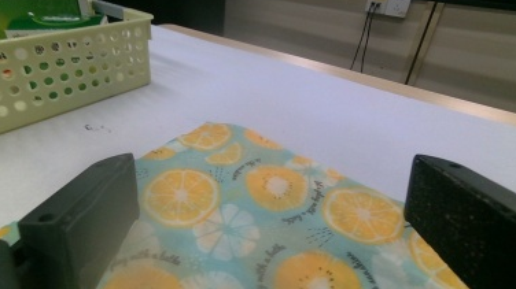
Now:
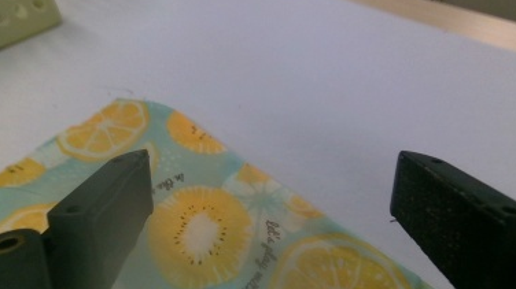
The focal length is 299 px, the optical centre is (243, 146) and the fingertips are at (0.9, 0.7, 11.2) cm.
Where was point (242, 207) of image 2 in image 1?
[298, 174]
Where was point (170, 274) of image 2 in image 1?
[263, 203]
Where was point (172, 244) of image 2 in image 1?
[261, 189]
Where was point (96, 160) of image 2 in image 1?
[205, 150]
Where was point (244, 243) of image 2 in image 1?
[304, 189]
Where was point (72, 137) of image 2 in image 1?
[186, 138]
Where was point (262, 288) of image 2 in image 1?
[318, 209]
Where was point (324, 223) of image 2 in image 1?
[348, 182]
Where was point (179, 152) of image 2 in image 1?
[255, 148]
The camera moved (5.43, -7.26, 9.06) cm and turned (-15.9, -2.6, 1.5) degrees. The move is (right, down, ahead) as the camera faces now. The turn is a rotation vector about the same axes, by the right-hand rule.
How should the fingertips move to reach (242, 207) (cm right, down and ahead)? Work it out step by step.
In image 1: (298, 174)
Lens distortion: small
With the camera's turn undone = (298, 174) rotated by (15.9, 2.6, -1.5) degrees = (313, 88)
Shift in y = 88 - 207 = -119 px
Pixels from centre = 88 - 146 = -58 px
Depth = (focal length * move down - pixels from centre * move ahead) / shift = (299 * (-7.26) - (-58) * 9.06) / (-119) = (-2170.74 - (-525.48)) / (-119) = -1645.26 / (-119) = 13.8 cm
Right of the camera = (x - centre x) * depth / focal length = (242 - 243) * 13.8 / 299 = 0.0 cm
Down from the camera = (y - centre y) * depth / focal length = (207 - 146) * 13.8 / 299 = 2.8 cm
From the fingertips = (right, down, depth) - fingertips = (0.0, 2.8, 13.8) - (0.9, 0.7, 11.2) = (-0.9, 2.1, 2.6) cm
Between the fingers? no
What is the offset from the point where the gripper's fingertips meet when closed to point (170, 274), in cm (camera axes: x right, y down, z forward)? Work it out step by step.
In image 1: (263, 203)
Lens distortion: small
With the camera's turn undone = (263, 203) rotated by (15.9, 2.6, -1.5) degrees = (277, 119)
Shift in y = 119 - 274 = -155 px
Pixels from centre = 119 - 146 = -27 px
Depth = (focal length * move down - pixels from centre * move ahead) / shift = (299 * (-7.26) - (-27) * 9.06) / (-155) = (-2170.74 - (-244.62)) / (-155) = -1926.12 / (-155) = 12.4 cm
Right of the camera = (x - centre x) * depth / focal length = (170 - 243) * 12.4 / 299 = -3.0 cm
Down from the camera = (y - centre y) * depth / focal length = (274 - 146) * 12.4 / 299 = 5.3 cm
From the fingertips = (right, down, depth) - fingertips = (-3.0, 5.3, 12.4) - (0.9, 0.7, 11.2) = (-3.9, 4.6, 1.2) cm
Between the fingers? no
